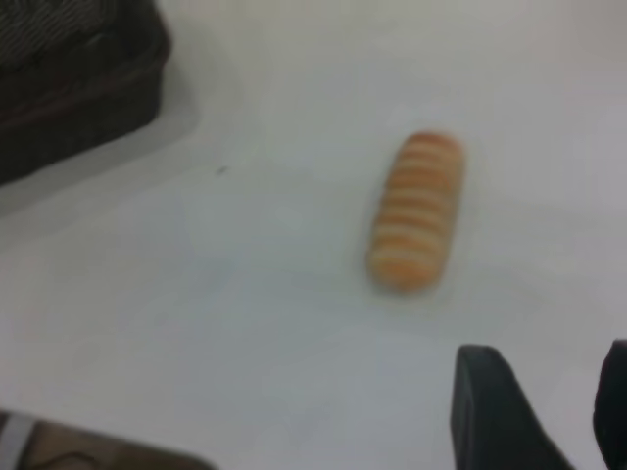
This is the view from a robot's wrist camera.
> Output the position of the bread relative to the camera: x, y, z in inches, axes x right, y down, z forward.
[3.1, -0.3, 17.9]
